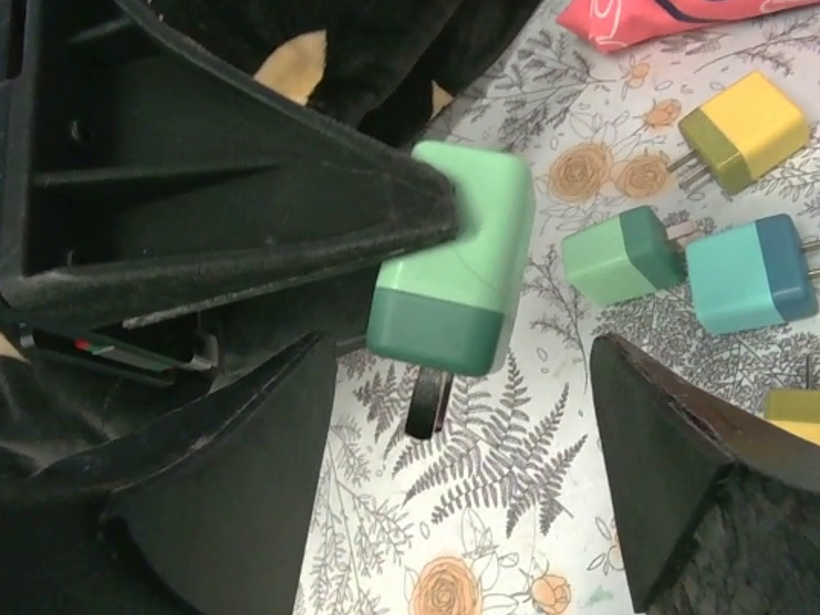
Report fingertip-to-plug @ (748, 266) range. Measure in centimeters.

That's about 17.4cm.

